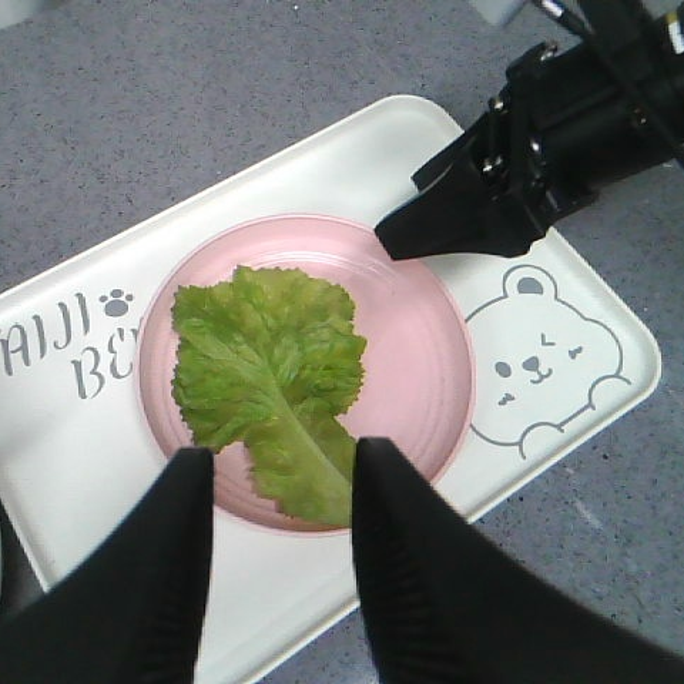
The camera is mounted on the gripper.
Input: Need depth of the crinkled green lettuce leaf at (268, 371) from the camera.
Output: Somewhere near 40.2 cm.
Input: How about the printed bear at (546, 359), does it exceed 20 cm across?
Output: nope
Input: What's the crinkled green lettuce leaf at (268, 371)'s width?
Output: That'd be about 10.7 cm.
